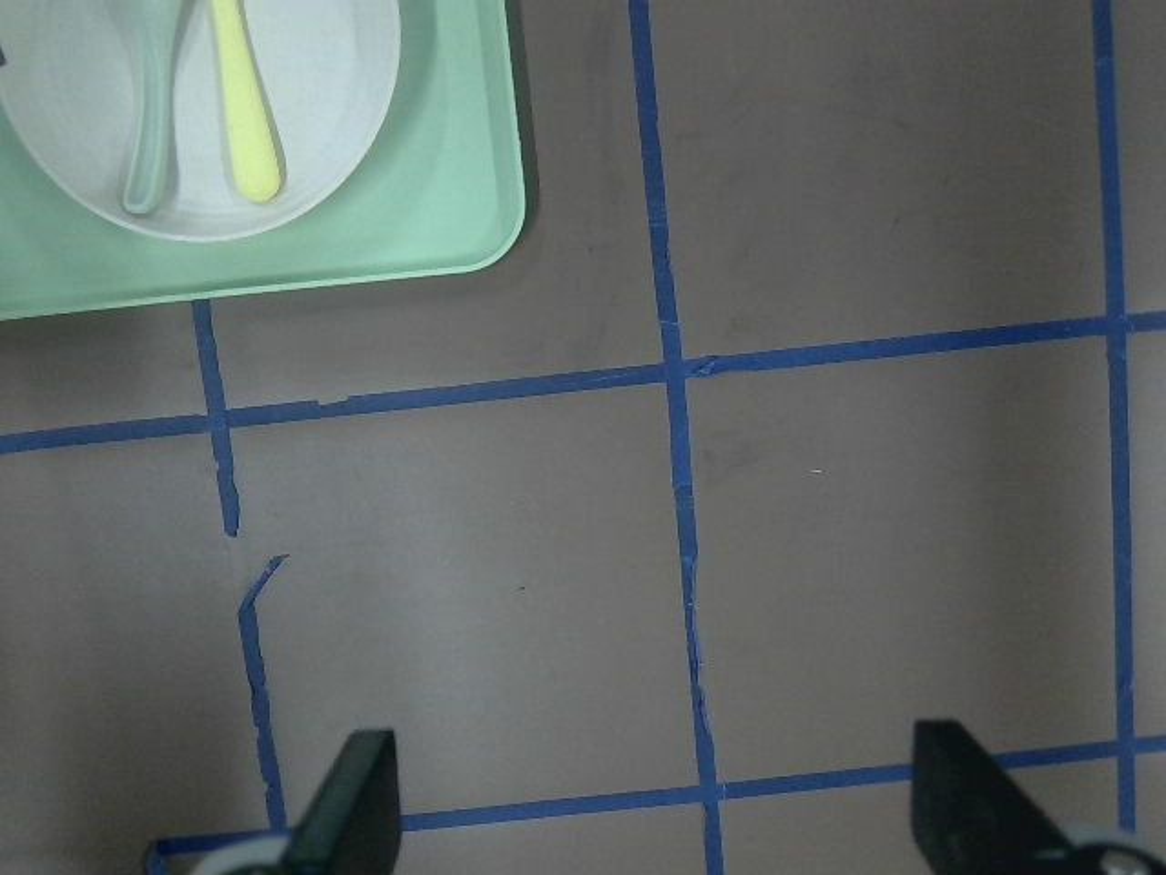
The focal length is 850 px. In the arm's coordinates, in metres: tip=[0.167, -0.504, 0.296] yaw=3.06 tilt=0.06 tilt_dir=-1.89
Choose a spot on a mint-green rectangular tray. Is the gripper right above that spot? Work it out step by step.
Mint-green rectangular tray: pixel (430, 205)
Going straight down, the gripper lands at: (607, 519)
Offset right in the image ≈ -0.088 m
Offset up in the image ≈ 0.166 m
Image right, in the arm's axes = (cos(yaw), sin(yaw)) = (cos(3.06), sin(3.06)) = (-0.997, 0.082)
Image up, in the arm's axes = (-sin(yaw), cos(yaw)) = (-0.082, -0.997)
Move = offset right × image right + offset up × image up = -0.088 × (-0.997, 0.082) + 0.166 × (-0.082, -0.997) = (0.074, -0.173) m
New position = tip + move = (0.167, -0.504) + (0.074, -0.173) = (0.241, -0.677) m
Length of the move = √(0.074² + (-0.173)²) = 0.188 m
Lined up (within 0.02 m)? 0.188 ≥ 0.02, so no
